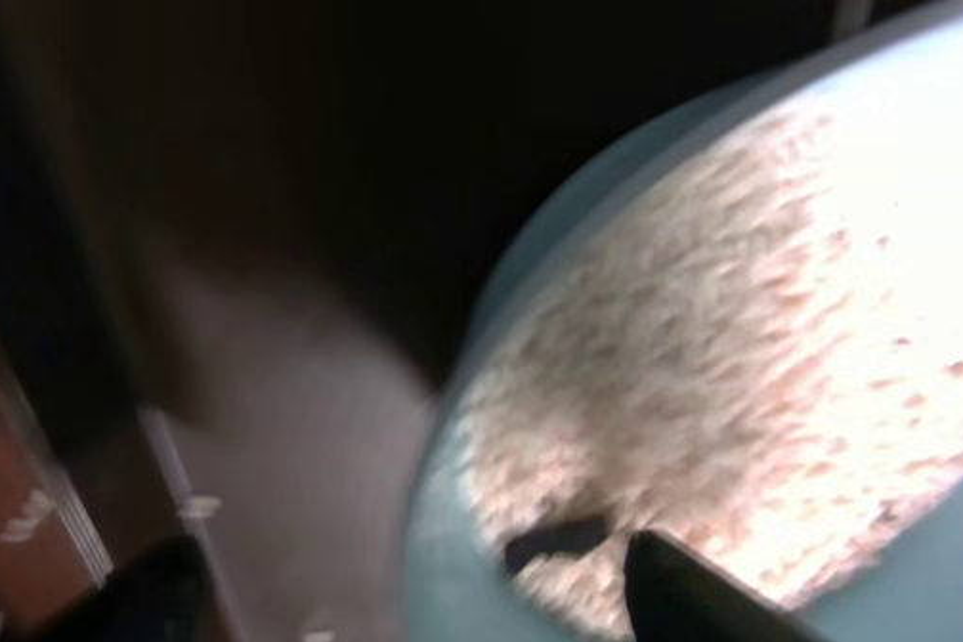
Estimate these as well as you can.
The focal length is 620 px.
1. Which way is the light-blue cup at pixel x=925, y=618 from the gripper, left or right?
My answer: right.
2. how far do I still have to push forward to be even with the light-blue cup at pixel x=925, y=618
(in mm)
11 millimeters ahead.
